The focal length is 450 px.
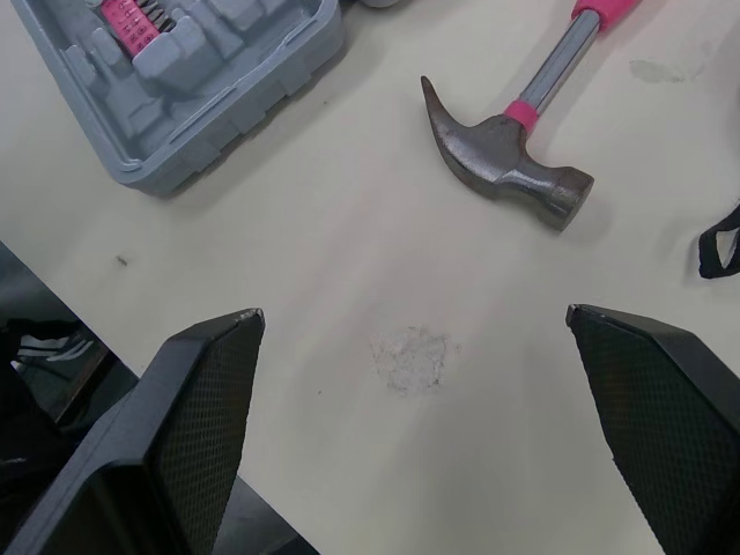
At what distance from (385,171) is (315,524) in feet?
0.419

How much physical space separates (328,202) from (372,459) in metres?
0.096

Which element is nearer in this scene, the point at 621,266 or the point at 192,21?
the point at 621,266

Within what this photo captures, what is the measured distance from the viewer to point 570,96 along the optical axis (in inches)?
6.49

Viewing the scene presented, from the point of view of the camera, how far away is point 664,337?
0.240ft

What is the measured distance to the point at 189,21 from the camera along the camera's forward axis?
20.7cm

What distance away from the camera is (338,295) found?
169mm

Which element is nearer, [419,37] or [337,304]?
[337,304]

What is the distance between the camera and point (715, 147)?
0.484 ft

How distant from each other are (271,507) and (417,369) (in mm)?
70

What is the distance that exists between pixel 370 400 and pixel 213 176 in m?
0.117

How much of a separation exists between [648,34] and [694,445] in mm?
160

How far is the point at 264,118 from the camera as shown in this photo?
198 millimetres

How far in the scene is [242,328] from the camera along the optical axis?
89 mm

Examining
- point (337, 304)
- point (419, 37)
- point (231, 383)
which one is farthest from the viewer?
point (419, 37)

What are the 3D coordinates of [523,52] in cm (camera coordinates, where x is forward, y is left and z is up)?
(17.5, -5.8, 8.7)

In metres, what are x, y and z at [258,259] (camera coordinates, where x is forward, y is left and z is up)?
(0.180, 0.045, 0.007)

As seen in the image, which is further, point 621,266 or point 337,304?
point 337,304

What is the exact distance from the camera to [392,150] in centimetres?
17.9

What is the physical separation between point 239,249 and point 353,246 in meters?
0.047

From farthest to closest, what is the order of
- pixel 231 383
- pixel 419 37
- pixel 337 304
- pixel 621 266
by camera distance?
pixel 419 37, pixel 337 304, pixel 621 266, pixel 231 383

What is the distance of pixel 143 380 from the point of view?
66 mm

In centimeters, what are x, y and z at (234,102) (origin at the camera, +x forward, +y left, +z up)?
(17.7, 5.4, 6.9)
